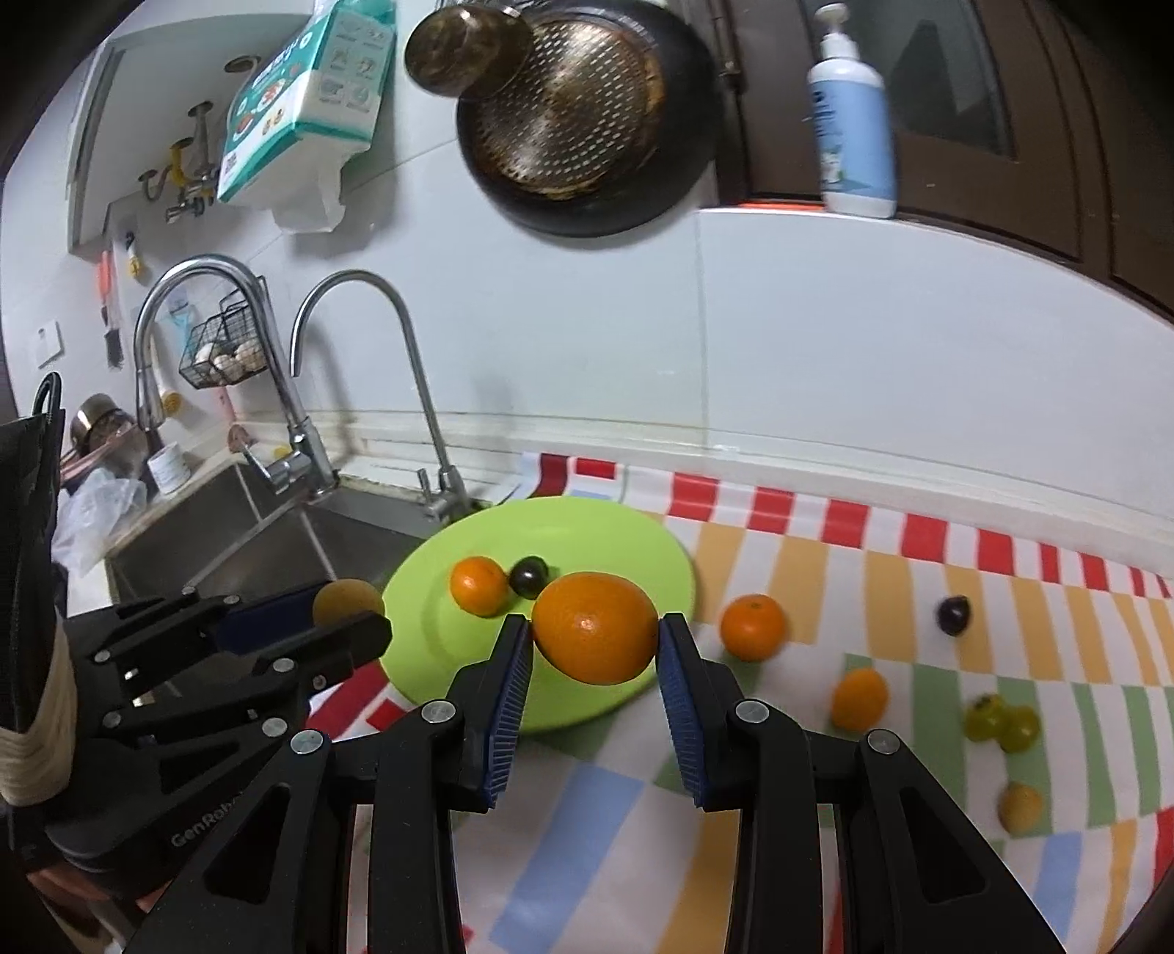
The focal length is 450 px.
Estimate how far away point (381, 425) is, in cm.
55.9
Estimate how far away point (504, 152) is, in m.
0.27
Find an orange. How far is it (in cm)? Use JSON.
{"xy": [595, 628], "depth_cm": 11.0}
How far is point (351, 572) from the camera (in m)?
0.40
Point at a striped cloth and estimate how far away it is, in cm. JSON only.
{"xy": [808, 529], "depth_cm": 34.1}
